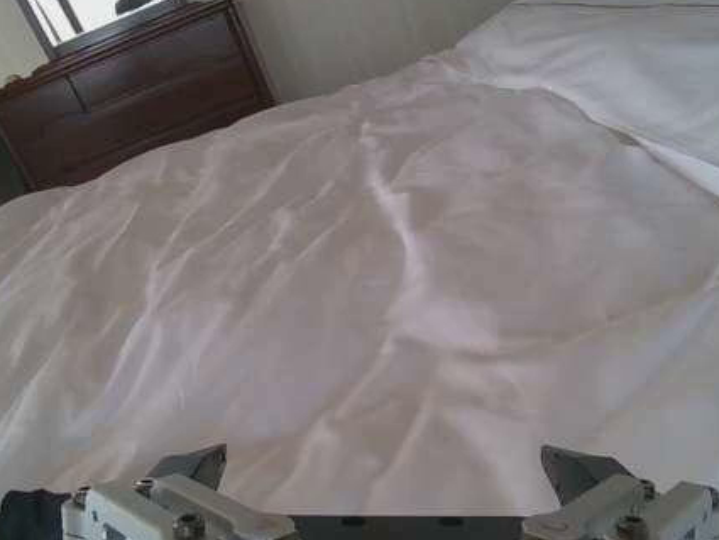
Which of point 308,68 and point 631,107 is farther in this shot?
point 308,68

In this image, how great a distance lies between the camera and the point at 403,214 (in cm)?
66.0

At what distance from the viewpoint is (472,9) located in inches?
129.85

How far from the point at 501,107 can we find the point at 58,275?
601mm

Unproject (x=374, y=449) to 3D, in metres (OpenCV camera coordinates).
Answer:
(0.009, 0.105, 0.383)

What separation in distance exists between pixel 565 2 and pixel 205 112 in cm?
208.0

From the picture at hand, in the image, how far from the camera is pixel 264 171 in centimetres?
103.4

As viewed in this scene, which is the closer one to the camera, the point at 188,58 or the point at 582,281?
the point at 582,281

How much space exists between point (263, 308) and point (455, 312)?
0.586 ft

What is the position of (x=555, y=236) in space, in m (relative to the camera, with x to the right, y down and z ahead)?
(0.149, -0.025, 0.506)

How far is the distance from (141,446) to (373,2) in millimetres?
3125

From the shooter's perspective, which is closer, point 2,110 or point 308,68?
point 2,110

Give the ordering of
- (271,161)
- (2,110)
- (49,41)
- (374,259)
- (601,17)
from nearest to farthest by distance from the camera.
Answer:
1. (374,259)
2. (601,17)
3. (271,161)
4. (2,110)
5. (49,41)

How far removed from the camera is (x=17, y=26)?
3.111 m

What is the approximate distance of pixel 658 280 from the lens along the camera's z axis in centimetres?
41.9

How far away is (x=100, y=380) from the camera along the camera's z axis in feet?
1.886

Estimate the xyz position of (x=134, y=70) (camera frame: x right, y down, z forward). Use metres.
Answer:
(-0.936, -0.828, 2.793)

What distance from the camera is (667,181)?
53.4 centimetres

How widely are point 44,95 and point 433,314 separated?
109.88 inches

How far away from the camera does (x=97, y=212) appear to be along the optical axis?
3.727 ft

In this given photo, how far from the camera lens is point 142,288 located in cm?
74.8

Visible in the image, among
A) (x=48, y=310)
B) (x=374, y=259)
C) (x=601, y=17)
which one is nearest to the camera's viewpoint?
(x=374, y=259)

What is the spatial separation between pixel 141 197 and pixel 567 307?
87.8cm
